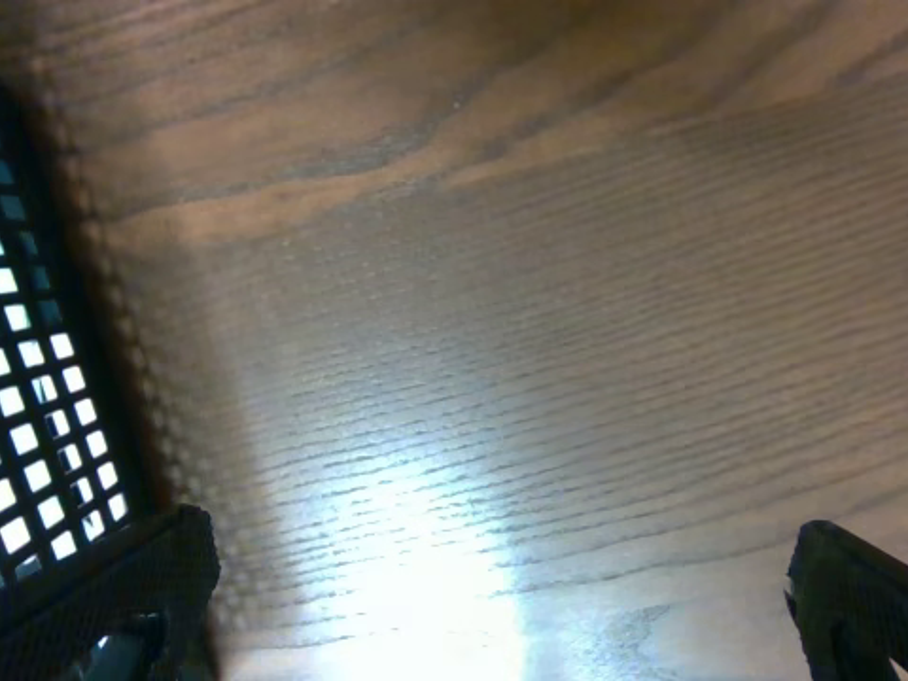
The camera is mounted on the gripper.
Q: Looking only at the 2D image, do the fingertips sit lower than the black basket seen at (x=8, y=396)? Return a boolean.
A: true
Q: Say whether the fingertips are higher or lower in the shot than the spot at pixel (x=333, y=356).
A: lower
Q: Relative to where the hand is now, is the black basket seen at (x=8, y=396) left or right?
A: left
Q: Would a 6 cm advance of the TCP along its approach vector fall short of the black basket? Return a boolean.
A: true
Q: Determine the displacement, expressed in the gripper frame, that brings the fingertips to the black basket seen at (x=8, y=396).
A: 14.9 cm to the left / 2.2 cm down / 8.8 cm forward
